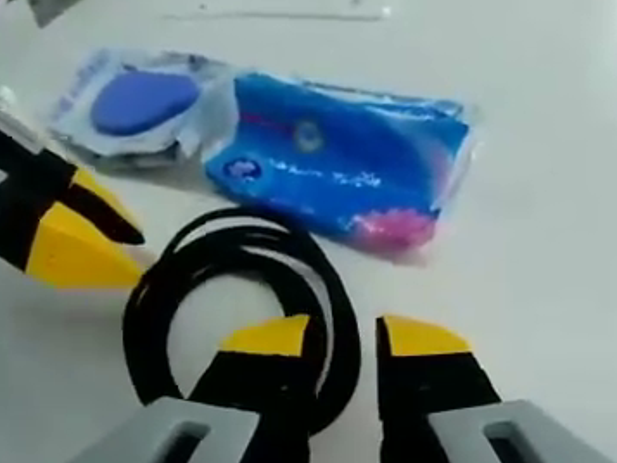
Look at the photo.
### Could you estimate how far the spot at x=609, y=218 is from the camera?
14.8 cm

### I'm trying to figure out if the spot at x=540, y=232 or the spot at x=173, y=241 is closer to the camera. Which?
The spot at x=540, y=232

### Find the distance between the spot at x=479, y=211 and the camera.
17.0 cm

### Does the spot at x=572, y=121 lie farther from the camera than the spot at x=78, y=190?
Yes

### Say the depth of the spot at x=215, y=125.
20.1 cm

